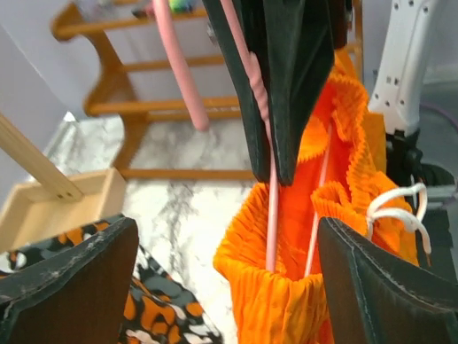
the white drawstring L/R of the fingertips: right
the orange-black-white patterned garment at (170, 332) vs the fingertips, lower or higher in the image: lower
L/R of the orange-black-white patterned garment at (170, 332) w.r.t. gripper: left
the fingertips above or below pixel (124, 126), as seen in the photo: below
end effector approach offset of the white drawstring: 5cm
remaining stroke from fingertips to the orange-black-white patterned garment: 9cm
